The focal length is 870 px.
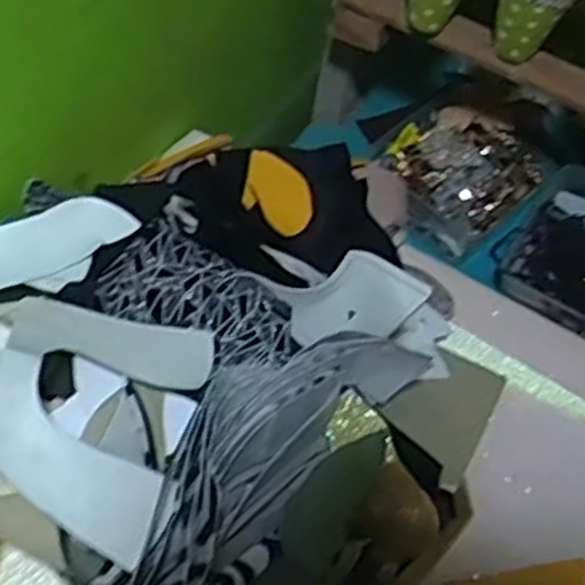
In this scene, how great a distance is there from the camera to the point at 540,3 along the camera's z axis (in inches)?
27.40

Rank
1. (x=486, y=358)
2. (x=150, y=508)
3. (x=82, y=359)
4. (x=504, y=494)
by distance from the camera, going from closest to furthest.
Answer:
(x=150, y=508) < (x=82, y=359) < (x=504, y=494) < (x=486, y=358)

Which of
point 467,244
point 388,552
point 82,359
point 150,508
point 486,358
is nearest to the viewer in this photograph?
point 150,508

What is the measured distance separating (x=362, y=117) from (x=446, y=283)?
1.381ft

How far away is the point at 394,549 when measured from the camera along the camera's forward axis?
0.59 m

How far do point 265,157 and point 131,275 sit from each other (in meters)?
0.17

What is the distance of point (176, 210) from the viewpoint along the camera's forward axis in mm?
673

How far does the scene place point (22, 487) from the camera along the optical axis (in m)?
0.46

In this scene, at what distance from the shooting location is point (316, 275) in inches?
22.76

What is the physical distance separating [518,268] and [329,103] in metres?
0.30

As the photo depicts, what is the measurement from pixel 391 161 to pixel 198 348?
0.46m

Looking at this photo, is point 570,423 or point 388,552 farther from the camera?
point 570,423

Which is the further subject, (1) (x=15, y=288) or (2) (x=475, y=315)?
(2) (x=475, y=315)

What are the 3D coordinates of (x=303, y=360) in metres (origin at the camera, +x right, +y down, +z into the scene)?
(0.006, 0.041, 0.528)

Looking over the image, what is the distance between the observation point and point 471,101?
1124mm

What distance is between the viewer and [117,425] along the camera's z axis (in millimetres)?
486

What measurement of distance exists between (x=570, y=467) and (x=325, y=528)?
0.24 m

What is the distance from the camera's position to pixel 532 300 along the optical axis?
861 mm

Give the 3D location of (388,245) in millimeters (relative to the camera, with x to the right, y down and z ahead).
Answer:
(76, -38, 691)

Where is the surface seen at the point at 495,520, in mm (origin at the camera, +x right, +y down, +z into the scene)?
(150, 168, 660)

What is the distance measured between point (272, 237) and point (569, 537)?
313mm

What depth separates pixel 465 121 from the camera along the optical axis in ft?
3.18

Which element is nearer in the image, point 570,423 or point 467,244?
point 570,423
